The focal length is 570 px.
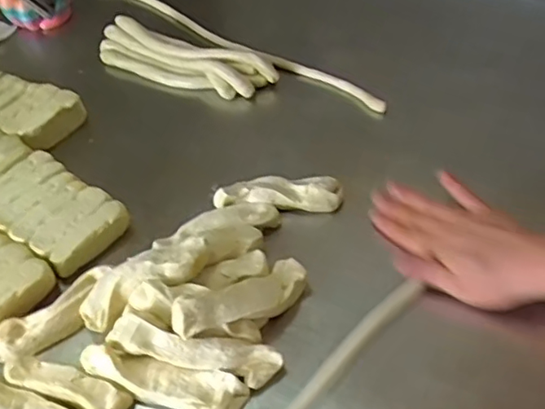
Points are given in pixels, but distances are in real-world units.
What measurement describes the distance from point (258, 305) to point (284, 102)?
0.372 meters

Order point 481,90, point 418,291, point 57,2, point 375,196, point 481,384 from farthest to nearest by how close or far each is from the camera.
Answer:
1. point 481,90
2. point 57,2
3. point 375,196
4. point 418,291
5. point 481,384

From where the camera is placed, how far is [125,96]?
0.865 metres

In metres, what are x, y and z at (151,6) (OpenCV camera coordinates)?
(-0.213, -0.347, 0.986)

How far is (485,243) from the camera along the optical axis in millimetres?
520

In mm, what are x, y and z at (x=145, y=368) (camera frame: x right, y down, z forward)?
(-114, 148, 513)

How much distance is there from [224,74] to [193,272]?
35.0 centimetres

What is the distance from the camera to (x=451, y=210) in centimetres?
57.2

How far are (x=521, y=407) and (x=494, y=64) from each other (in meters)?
0.781

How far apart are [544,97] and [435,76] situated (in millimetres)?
220

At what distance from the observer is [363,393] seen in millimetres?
503

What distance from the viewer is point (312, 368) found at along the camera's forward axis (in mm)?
520

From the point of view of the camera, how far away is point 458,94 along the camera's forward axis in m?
1.137

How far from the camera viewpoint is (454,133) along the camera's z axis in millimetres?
1289

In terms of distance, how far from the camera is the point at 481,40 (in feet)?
3.320

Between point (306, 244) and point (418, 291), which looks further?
point (306, 244)

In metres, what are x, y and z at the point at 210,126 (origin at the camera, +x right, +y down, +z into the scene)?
(-0.090, -0.113, 0.818)

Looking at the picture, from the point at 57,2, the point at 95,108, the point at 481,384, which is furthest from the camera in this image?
the point at 57,2

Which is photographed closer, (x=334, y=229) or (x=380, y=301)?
(x=380, y=301)

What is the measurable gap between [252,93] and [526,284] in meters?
0.450

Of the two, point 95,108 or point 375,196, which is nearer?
point 375,196

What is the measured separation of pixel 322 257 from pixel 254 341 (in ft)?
0.450

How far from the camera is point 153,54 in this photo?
871 millimetres
